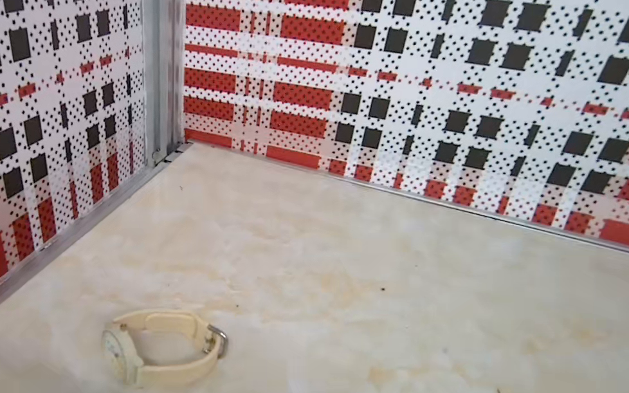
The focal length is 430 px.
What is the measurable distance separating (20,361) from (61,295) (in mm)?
55

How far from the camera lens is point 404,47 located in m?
0.48

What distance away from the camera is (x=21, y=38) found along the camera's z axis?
0.31m

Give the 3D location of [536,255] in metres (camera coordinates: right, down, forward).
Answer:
(0.185, 0.049, 0.433)

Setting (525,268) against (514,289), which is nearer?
(514,289)

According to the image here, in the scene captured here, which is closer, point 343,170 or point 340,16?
point 340,16

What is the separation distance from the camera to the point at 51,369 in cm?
22.7

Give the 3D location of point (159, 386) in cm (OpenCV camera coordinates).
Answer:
(-9.0, 10.3, 23.6)

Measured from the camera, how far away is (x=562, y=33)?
459mm

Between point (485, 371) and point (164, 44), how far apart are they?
0.43m

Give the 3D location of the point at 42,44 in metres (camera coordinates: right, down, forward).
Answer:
(-0.229, -0.121, 0.328)

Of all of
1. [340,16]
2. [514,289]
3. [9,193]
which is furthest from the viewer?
[340,16]

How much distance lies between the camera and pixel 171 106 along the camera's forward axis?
0.53m

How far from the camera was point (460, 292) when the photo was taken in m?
0.37

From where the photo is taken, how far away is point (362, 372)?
281 mm

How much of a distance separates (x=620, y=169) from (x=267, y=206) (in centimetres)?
34.8

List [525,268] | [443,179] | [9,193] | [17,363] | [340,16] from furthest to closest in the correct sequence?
[443,179] → [340,16] → [525,268] → [9,193] → [17,363]

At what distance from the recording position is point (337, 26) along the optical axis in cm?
48.2

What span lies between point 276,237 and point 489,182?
10.59 inches

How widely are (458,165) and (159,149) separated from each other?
0.35 metres

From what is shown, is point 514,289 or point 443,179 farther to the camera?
point 443,179

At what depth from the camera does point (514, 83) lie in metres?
0.48

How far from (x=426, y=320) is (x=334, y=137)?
258 mm
